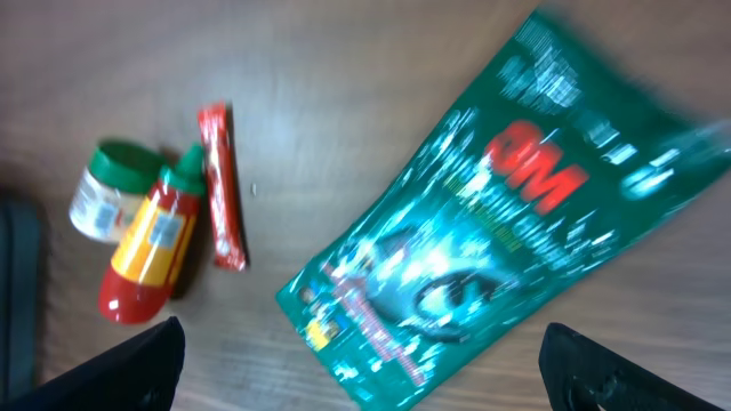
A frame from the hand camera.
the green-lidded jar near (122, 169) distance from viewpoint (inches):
12.8
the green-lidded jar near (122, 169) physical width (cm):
5.5
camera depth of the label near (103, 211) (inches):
13.2
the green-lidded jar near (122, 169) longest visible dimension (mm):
96
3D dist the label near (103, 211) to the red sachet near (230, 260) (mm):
123
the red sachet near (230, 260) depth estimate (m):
0.339
